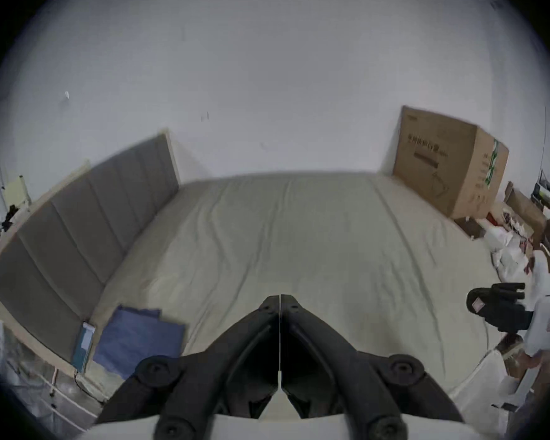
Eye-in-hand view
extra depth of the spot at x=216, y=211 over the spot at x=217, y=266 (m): 0.25
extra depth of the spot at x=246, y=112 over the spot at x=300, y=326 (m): 0.81
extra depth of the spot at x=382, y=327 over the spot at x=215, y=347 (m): 0.25
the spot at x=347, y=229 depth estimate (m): 0.60
